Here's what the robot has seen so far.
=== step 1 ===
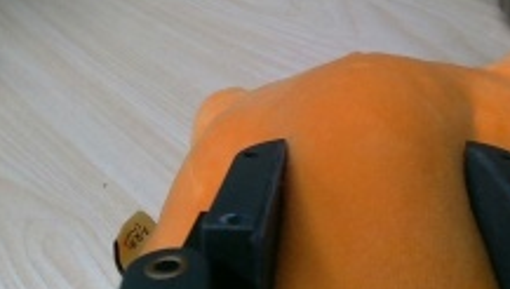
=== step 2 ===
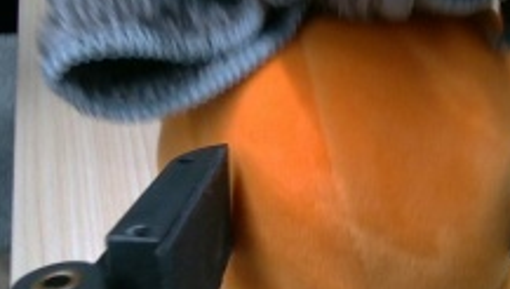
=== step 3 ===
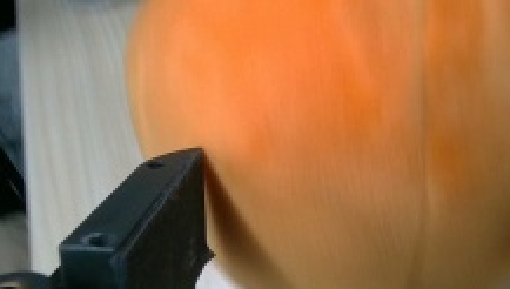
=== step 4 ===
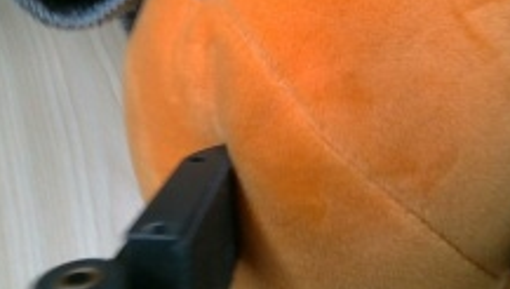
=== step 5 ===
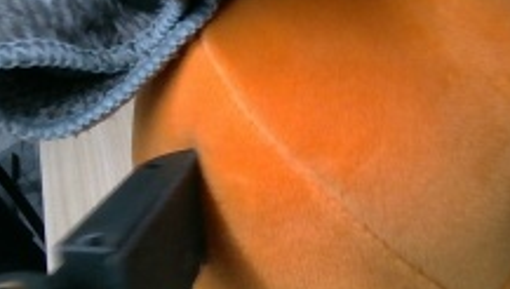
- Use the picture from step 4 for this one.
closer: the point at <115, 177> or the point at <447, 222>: the point at <447, 222>
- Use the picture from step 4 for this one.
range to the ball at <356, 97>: 76 millimeters
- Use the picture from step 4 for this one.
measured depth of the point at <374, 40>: 77 millimeters
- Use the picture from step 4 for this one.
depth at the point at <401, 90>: 76 millimeters
